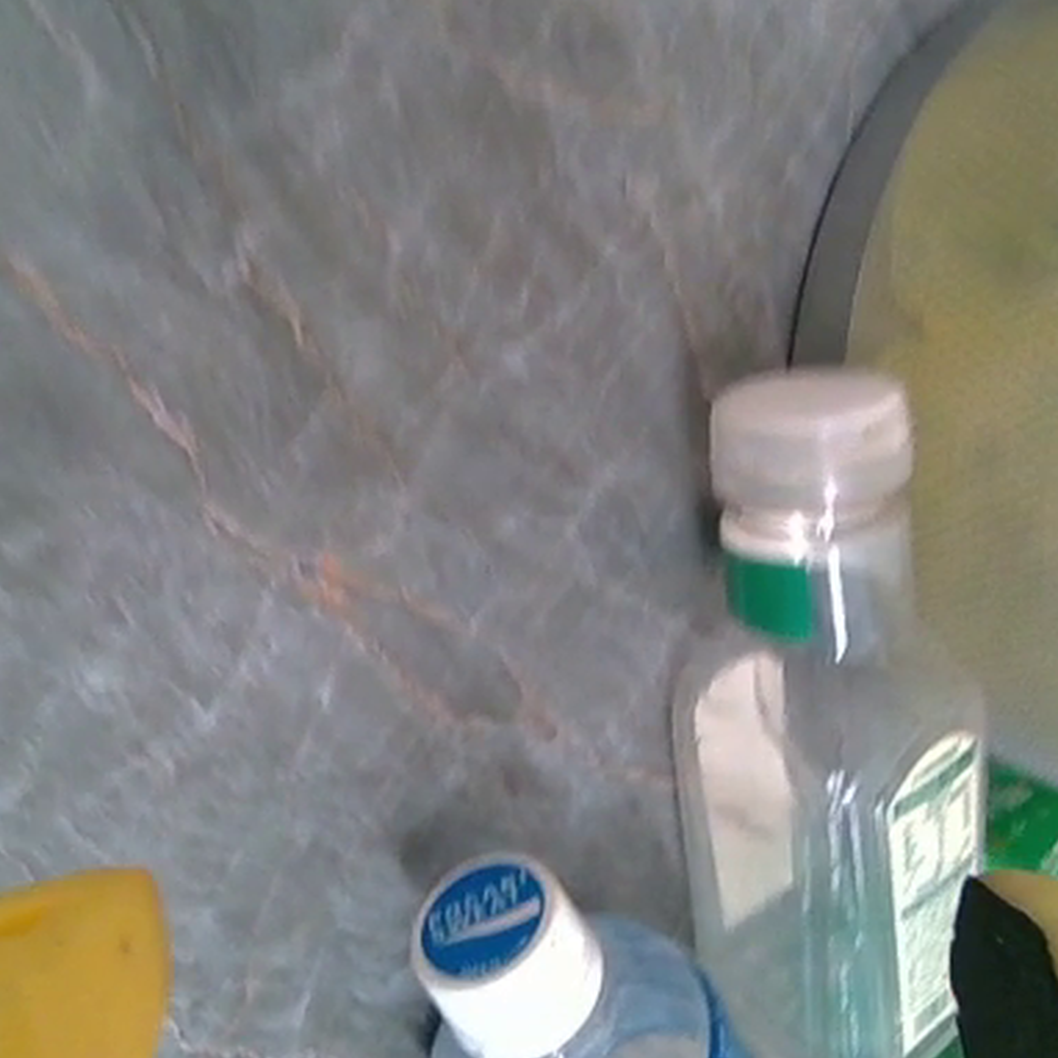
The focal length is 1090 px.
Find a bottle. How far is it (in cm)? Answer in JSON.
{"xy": [823, 718], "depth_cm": 22.4}
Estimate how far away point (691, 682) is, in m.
0.252
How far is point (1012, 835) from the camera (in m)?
0.318
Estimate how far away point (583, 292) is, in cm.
21.9
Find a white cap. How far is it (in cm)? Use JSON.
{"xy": [505, 954], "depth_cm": 18.9}
